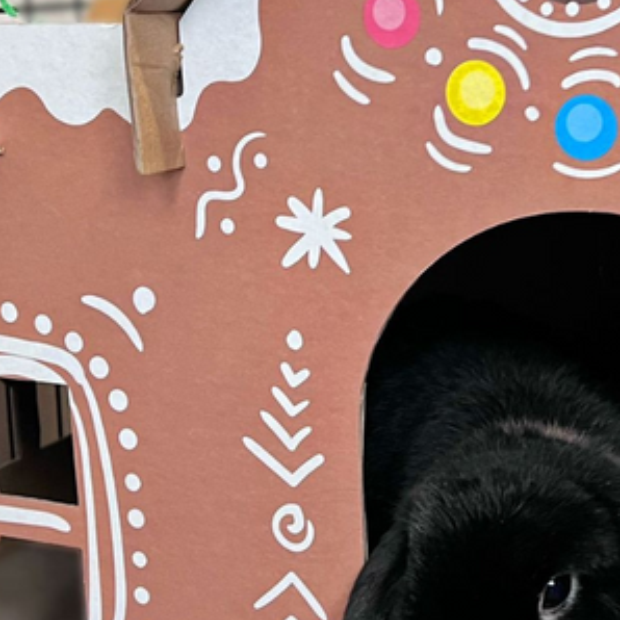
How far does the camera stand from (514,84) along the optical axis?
56 centimetres

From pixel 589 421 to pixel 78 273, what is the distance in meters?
0.34

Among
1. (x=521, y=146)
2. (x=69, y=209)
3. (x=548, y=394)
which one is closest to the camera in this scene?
(x=521, y=146)

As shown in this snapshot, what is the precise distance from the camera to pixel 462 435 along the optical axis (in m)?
0.81

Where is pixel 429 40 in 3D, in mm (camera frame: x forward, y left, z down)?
(580, -54, -122)

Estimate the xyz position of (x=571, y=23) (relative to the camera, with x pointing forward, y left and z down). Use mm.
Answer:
(548, -113, -124)

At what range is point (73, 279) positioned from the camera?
697 millimetres

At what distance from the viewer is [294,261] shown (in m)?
0.64

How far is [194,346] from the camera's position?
67 cm

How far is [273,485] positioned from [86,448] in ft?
0.38

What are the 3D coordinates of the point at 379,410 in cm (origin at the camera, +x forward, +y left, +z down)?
(89, -5, 7)

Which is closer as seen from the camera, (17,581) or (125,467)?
(125,467)

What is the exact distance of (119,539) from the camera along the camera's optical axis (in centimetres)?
72

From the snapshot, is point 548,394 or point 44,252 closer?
point 44,252

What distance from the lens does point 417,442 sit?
0.84 metres

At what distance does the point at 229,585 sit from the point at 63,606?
0.59 metres

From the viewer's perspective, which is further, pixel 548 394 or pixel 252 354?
pixel 548 394

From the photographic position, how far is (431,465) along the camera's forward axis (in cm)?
80

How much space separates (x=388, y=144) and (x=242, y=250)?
0.10 metres

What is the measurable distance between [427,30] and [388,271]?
0.38 feet

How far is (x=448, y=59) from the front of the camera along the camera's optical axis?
58 centimetres

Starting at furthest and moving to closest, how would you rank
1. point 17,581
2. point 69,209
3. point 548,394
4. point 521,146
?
point 17,581 → point 548,394 → point 69,209 → point 521,146

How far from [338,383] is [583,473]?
0.59 feet
